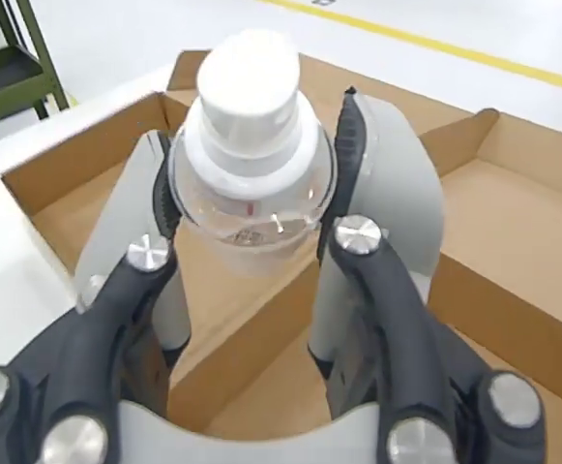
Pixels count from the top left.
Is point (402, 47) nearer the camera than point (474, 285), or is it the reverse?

point (474, 285)

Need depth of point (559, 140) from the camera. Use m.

0.467 m

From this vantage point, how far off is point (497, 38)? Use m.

1.908 m

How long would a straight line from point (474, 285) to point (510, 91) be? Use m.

1.549 m

